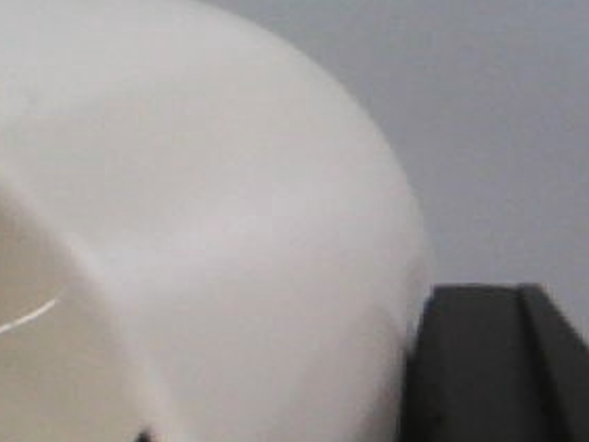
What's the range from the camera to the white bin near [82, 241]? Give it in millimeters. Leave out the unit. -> 80
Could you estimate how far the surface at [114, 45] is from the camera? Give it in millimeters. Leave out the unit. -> 109
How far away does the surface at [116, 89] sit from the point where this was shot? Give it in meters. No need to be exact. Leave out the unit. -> 0.10
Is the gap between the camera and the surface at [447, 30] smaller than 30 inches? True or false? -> False
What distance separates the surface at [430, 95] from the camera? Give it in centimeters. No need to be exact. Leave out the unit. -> 131
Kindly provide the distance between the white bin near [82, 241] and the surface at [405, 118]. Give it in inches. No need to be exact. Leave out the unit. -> 49
